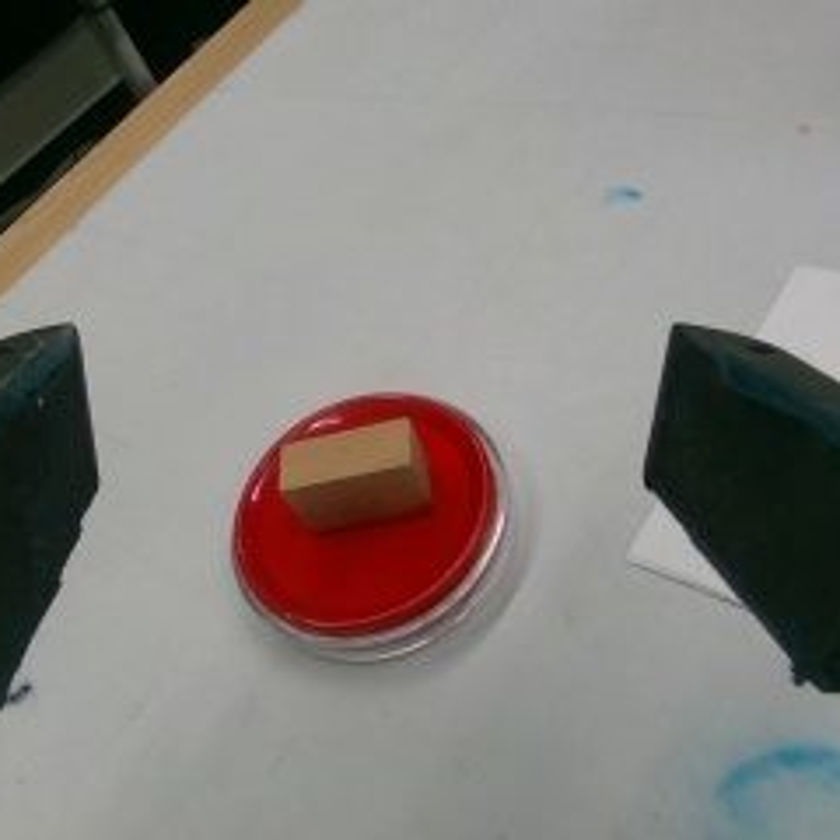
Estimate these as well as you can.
1. So between the red ink dish at <362, 589> and the small tan wooden block at <355, 477>, which one is the smaller item in reality?
small tan wooden block
2. How should the red ink dish at <362, 589> be displaced, using the camera's left/right, up/down and forward/back directions, so that it sits where the small tan wooden block at <355, 477> is? Answer in centimeters. Count left and down and forward as positive.
(0, -3, -1)
